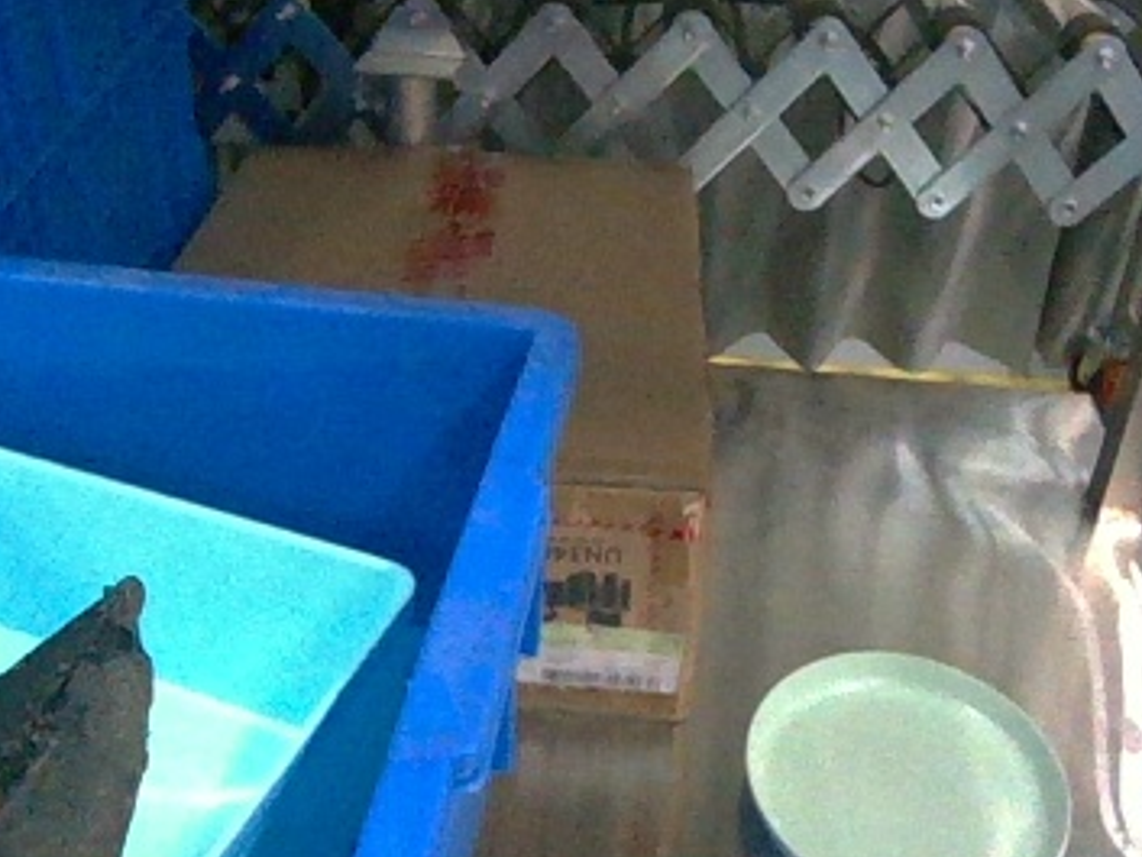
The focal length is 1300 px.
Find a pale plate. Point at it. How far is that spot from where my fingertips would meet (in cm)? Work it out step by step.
Where the fingertips would meet: at (669, 651), depth ~ 10.1 cm
Pale plate: at (913, 781), depth ~ 77.8 cm
Forward = object depth - fingertip depth = 77.8 - 10.1 = 67.7 cm
Right of the fingertips ~ 20.8 cm
Down from the fingertips ~ 23.2 cm
Distance = sqrt(forward**2 + right**2 + down**2) = sqrt(67.7**2 + 20.8**2 + 23.2**2) = 74.5 cm
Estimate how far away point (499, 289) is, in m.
0.901
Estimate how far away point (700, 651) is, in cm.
86.5
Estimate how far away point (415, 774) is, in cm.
32.7
